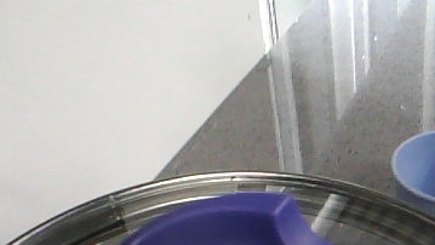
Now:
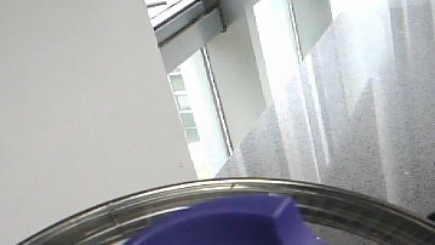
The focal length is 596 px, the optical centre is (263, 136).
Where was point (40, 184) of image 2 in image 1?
[108, 1]
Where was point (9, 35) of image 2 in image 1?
out of view
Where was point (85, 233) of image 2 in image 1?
moved
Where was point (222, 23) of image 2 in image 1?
out of view
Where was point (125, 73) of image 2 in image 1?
out of view
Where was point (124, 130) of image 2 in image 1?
out of view
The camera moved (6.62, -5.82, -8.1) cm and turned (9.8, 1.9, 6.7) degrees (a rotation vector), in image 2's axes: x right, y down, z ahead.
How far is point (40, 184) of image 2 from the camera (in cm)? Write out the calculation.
Same point in image 1: (108, 1)
Lens distortion: small
Without the rotation = (108, 1) rotated by (-9.8, -1.9, -6.7) degrees = (82, 124)
Parallax in y = 124 - 184 = -60 px
Pixels from centre = 124 - 136 = -12 px
Depth = (focal length * move down - pixels from centre * move ahead) / parallax = (596 * (-5.82) - (-12) * (-8.1)) / (-60) = (-3468.72 - 97.2) / (-60) = -3565.92 / (-60) = 59.4 cm
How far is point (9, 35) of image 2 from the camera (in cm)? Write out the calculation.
Same point in image 1: out of view, so can't triangulate
Depth: about 56.6 cm
